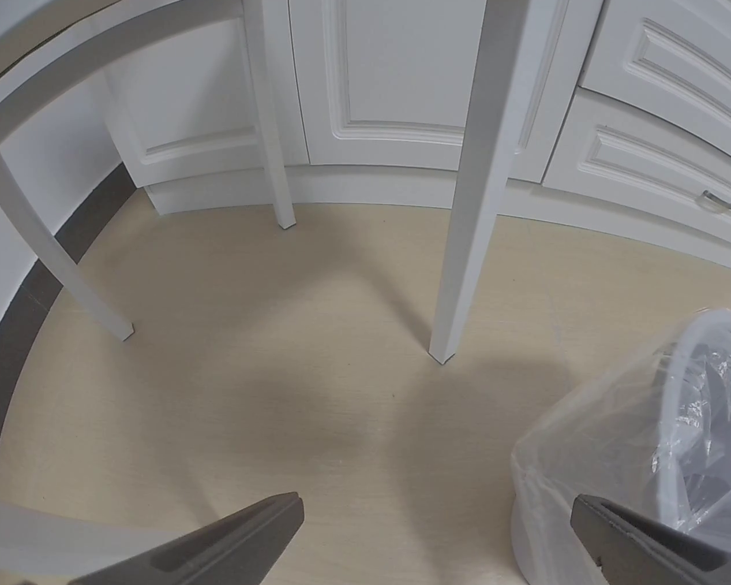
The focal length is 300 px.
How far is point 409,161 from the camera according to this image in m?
0.49

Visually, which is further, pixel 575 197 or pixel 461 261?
pixel 575 197

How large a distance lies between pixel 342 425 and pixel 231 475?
0.14 metres

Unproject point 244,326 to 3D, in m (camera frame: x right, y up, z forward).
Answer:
(-0.172, -0.043, 0.420)

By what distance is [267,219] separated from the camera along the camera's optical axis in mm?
580

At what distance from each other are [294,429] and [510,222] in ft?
1.66

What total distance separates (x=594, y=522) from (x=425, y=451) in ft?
0.83

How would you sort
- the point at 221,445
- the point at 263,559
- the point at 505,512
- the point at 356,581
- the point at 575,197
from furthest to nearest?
the point at 575,197
the point at 221,445
the point at 505,512
the point at 356,581
the point at 263,559

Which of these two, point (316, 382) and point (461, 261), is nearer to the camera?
point (461, 261)

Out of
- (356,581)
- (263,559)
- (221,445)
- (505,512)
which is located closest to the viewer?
(263,559)

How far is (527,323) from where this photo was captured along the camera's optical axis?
379mm

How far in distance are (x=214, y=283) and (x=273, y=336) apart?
0.17 m

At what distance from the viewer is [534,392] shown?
31.1 centimetres

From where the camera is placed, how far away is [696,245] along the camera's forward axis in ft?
1.43

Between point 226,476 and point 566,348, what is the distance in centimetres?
46.1

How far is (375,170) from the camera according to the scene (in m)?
0.53

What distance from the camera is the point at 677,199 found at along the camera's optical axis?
1.266ft

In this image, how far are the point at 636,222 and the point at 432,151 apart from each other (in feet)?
1.47

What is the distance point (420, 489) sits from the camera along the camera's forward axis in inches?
10.16

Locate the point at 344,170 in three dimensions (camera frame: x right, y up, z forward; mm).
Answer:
(-41, 217, 534)

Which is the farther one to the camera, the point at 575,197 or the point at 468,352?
the point at 575,197

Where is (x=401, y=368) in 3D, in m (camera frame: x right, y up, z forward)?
(0.043, -0.091, 0.354)

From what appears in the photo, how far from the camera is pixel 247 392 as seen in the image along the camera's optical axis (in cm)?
35.3
